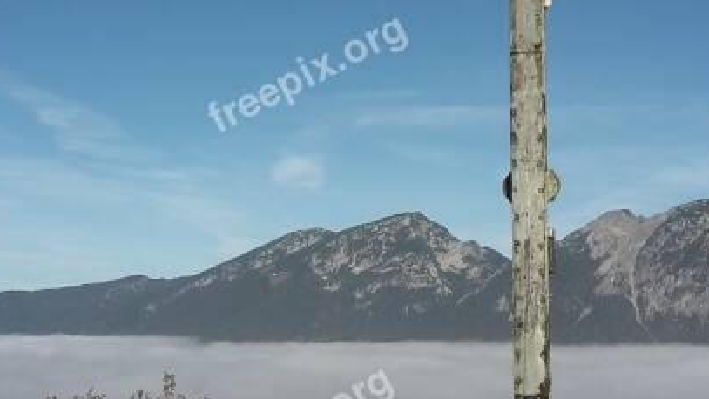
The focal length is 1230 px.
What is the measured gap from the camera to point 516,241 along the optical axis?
14188 mm

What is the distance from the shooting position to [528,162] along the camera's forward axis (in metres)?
14.2

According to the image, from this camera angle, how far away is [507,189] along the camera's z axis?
565 inches

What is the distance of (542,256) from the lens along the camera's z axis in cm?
1412

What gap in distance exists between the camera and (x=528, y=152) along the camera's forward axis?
46.5ft

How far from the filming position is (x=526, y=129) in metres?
14.2

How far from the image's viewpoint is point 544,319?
46.6 ft

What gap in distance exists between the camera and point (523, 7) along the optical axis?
47.0ft

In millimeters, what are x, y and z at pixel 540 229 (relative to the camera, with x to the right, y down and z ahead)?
(2134, 335, 14135)

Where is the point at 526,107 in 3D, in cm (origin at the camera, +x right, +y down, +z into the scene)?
(199, -107, 1417)

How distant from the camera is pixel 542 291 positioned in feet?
46.2
